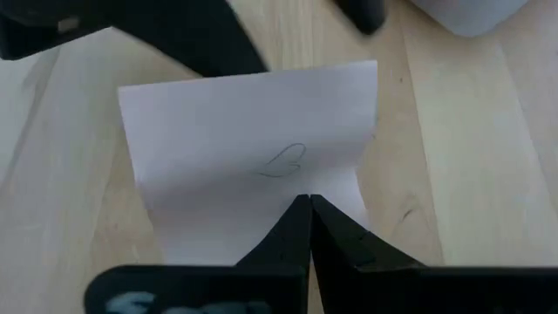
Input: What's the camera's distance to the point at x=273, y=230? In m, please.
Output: 0.075
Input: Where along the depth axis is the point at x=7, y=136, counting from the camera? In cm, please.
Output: 12.6
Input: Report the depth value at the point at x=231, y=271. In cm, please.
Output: 3.5
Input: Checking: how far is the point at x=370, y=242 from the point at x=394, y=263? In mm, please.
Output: 10
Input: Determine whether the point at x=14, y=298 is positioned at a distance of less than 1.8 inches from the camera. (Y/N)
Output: N
